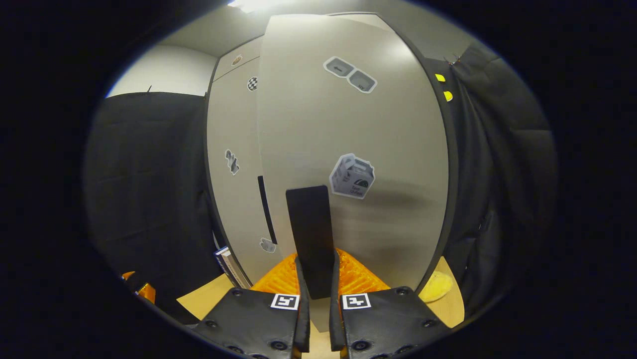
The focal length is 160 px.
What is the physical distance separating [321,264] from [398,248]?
0.15 meters

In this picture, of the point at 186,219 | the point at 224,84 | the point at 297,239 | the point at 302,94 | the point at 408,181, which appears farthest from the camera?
the point at 186,219

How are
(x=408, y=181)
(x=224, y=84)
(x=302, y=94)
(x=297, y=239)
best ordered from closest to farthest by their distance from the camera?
(x=297, y=239)
(x=302, y=94)
(x=408, y=181)
(x=224, y=84)

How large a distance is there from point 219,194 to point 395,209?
0.39 meters

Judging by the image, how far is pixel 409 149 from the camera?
19.1 centimetres

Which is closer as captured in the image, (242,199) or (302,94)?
(302,94)

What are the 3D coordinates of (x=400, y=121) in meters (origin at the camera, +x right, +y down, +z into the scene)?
(0.109, -0.095, 0.182)

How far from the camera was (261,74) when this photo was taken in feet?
0.51

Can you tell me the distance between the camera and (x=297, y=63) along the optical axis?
0.490 ft

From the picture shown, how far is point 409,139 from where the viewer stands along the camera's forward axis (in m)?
0.19

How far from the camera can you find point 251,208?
0.33 m

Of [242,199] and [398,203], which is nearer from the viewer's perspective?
[398,203]

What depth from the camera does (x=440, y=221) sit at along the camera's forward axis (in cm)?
20.6

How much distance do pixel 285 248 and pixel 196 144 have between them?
1.23 m

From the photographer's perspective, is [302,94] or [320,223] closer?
[320,223]

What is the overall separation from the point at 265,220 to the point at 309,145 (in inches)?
9.05

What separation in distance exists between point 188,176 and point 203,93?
104.6 cm

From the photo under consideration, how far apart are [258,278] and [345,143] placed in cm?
50.5

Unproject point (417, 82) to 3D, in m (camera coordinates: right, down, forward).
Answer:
(0.154, -0.179, 0.167)

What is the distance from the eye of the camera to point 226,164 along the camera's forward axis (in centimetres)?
32.3

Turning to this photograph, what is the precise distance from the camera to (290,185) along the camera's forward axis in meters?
0.17

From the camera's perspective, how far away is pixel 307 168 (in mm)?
163

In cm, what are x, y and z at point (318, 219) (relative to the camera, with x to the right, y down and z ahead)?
(-0.1, 3.3, 12.7)
